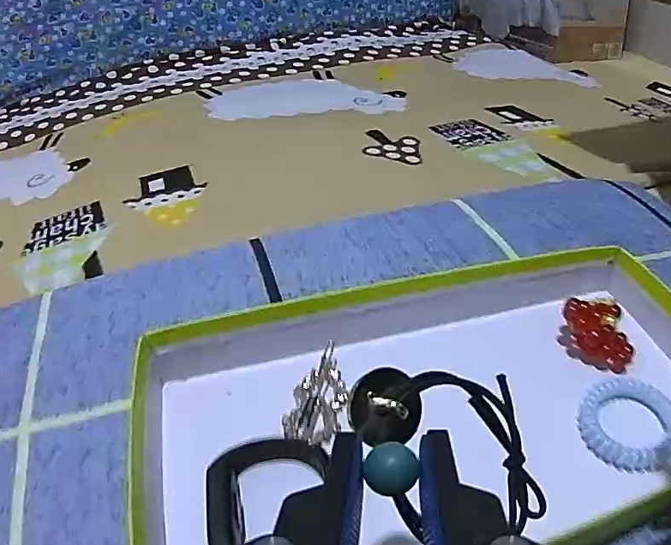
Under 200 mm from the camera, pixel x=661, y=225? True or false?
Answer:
false
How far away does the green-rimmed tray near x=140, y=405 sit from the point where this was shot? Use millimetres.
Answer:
218 mm
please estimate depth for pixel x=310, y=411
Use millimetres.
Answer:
231 mm
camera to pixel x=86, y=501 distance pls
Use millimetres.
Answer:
206 mm
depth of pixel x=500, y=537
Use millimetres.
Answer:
70 mm
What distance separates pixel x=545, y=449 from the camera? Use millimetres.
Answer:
213 mm
